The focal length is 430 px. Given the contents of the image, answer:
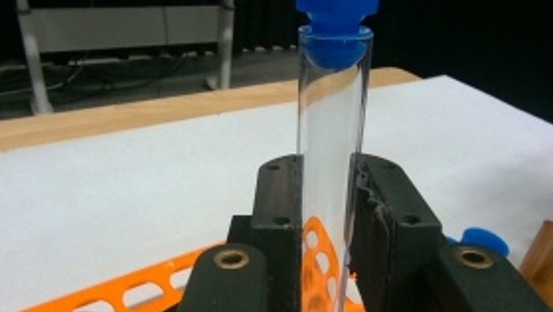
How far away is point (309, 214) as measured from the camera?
0.083m

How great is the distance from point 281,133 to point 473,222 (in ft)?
0.665

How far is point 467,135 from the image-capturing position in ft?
1.638

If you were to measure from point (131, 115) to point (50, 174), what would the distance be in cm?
15.7

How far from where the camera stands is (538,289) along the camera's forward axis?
272 millimetres

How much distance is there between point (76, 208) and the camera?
312 millimetres

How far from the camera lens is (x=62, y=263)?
26.6cm

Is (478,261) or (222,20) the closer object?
(478,261)

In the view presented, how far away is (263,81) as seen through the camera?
7.326 ft

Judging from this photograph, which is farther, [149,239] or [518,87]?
[518,87]

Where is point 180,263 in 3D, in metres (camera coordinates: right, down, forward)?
(-0.048, 0.054, 0.212)

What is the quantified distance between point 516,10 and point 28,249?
44.93 inches

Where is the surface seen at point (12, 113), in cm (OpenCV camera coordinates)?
(-101.0, -16.1, 167.0)

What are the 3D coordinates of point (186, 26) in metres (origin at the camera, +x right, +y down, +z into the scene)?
(-0.368, -0.529, 1.799)

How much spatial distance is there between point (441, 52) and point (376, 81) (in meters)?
0.711

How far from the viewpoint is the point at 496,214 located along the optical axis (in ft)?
1.212

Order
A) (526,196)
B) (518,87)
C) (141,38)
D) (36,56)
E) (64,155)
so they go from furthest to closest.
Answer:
(141,38)
(36,56)
(518,87)
(526,196)
(64,155)

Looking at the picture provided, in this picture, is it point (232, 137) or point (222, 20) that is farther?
point (222, 20)

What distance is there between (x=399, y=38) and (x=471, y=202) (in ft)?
3.823

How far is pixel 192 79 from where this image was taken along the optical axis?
212.8 centimetres

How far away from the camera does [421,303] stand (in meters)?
0.078

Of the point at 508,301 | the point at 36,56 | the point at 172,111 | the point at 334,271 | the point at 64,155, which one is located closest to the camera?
the point at 508,301
